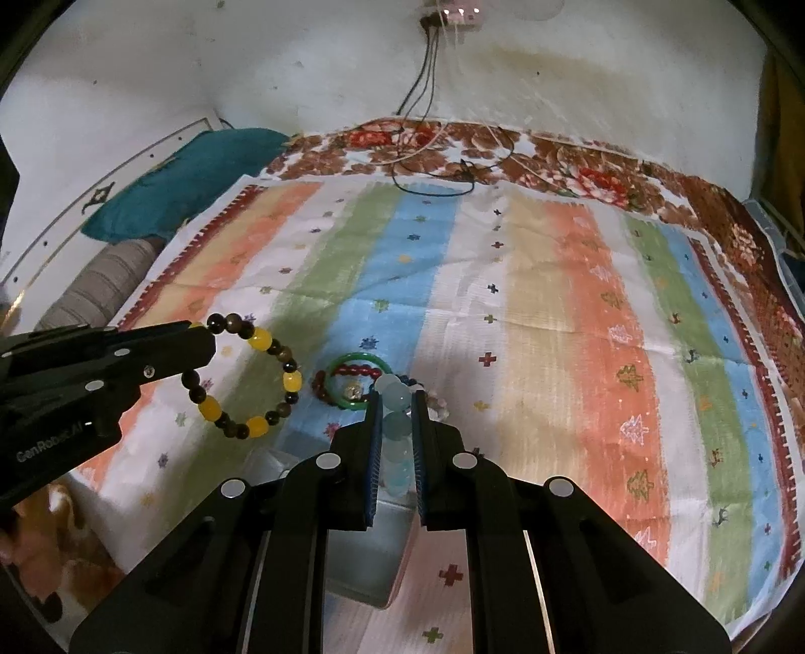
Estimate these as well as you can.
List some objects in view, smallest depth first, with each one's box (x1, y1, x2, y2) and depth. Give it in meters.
1. gray plastic tray: [326, 488, 418, 608]; 0.203 m
2. teal pillow: [82, 128, 288, 243]; 0.576 m

